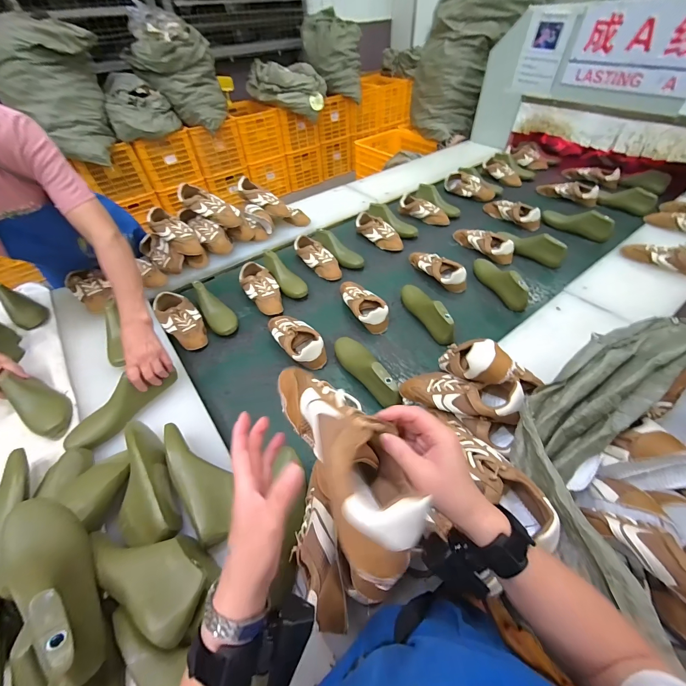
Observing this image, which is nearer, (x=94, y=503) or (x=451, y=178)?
(x=94, y=503)

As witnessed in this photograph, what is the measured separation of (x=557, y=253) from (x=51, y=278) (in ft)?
5.508

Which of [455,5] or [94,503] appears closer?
[94,503]

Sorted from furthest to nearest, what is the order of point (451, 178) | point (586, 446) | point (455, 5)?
point (455, 5)
point (451, 178)
point (586, 446)

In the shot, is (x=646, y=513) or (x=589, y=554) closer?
(x=589, y=554)

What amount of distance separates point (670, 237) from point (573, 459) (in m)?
1.014

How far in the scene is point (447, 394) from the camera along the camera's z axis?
61.1 centimetres

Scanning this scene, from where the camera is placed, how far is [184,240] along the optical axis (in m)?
1.056

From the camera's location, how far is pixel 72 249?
3.151 feet

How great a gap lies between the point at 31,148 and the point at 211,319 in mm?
505

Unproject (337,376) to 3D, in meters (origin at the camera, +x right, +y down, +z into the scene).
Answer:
(-0.013, 0.089, 0.814)

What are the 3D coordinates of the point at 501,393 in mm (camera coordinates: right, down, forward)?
(329, 105, 632)

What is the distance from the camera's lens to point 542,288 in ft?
3.269

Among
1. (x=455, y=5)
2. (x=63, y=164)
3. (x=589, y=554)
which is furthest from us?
(x=455, y=5)

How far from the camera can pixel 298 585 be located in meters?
0.494

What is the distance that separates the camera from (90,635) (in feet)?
1.236

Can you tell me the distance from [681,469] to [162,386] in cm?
107.3

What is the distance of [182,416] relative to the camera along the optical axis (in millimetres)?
687

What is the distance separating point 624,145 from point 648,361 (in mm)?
1523

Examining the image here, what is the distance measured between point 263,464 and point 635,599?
478 mm

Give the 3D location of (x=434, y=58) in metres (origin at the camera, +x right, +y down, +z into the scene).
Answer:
(0.542, -1.681, 1.806)

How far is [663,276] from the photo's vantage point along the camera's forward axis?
35.38 inches

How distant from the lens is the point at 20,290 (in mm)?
1019
